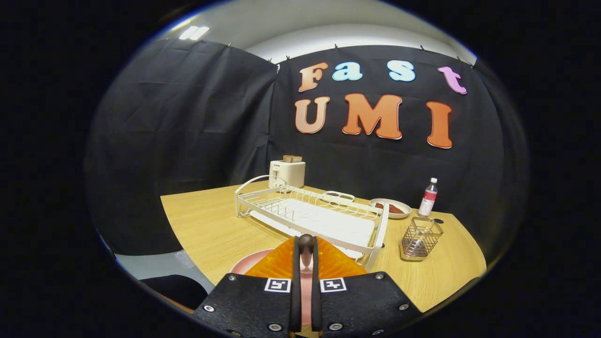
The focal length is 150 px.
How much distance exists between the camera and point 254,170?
3.619 feet

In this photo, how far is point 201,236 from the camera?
11.34 inches

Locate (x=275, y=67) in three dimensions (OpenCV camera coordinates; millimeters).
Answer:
(-281, -1157, 1082)

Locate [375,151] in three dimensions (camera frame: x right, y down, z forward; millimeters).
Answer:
(378, -143, 756)

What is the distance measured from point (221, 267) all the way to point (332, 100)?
1.048 m

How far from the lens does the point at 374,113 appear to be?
2.396 ft

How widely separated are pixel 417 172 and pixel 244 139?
1.124 metres

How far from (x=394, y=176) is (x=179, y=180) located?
4.158 feet

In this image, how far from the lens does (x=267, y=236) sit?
327 millimetres

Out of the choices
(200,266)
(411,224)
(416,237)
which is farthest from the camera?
(411,224)

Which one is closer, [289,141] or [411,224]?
[411,224]

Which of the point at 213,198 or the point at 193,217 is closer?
the point at 193,217

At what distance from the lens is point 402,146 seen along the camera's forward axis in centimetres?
67.0

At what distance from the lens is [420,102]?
1.847ft

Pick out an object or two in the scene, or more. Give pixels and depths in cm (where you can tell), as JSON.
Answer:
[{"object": "wire basket", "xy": [421, 237]}, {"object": "spoon", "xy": [306, 249]}, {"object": "white toaster", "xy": [286, 173], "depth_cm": 67.6}, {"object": "small two-part dish", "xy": [338, 195]}, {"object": "bottle", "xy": [427, 197], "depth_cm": 46.5}, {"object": "white wire dish rack", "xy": [310, 216]}]

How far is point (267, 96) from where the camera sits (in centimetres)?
109.1

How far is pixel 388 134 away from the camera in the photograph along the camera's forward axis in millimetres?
707

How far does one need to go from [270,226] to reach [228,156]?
79.9cm
